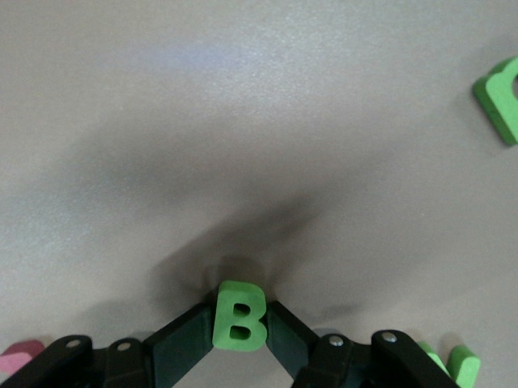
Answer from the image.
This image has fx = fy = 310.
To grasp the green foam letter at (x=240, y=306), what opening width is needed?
The real-world width of the green foam letter at (x=240, y=306) is close to 2.0 cm.
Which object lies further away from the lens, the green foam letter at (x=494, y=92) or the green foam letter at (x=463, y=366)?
In this photo, of the green foam letter at (x=494, y=92) and the green foam letter at (x=463, y=366), the more distant one is the green foam letter at (x=463, y=366).
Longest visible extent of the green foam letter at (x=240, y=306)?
Along its longest axis, the green foam letter at (x=240, y=306) measures 3.2 cm.
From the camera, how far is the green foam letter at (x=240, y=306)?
The green foam letter at (x=240, y=306) is at a depth of 14.2 cm.
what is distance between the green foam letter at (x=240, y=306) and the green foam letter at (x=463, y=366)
distance from the green foam letter at (x=240, y=306) to the green foam letter at (x=463, y=366) is roughly 11.1 cm
